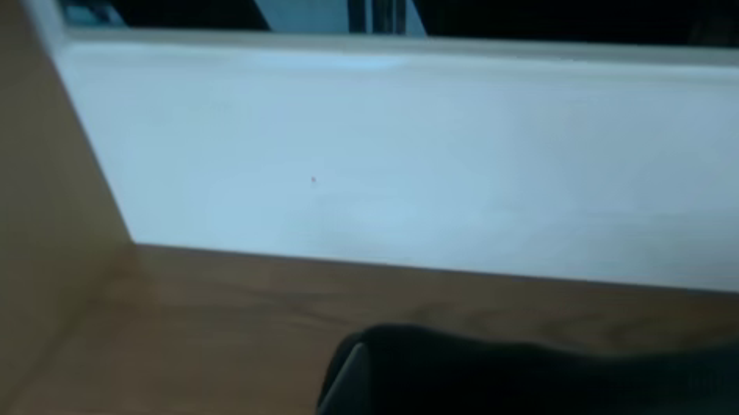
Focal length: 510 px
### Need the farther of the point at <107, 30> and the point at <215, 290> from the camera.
the point at <215, 290>

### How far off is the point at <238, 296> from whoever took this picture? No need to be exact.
83 centimeters

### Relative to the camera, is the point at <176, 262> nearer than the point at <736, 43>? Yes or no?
no

